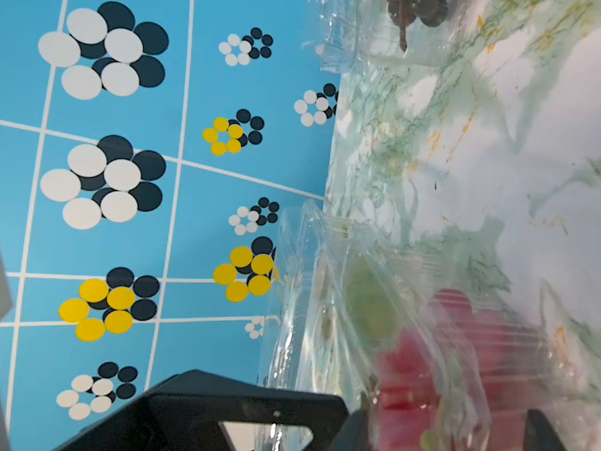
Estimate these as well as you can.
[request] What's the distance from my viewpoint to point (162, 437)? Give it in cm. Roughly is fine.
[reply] About 19 centimetres.
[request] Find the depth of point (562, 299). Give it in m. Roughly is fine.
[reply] About 0.13 metres.
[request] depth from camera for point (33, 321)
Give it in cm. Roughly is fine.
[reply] About 63 centimetres.
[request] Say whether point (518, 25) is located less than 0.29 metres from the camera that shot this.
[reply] Yes.
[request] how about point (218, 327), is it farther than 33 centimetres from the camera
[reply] Yes.
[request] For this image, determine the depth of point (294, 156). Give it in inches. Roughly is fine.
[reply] About 24 inches.
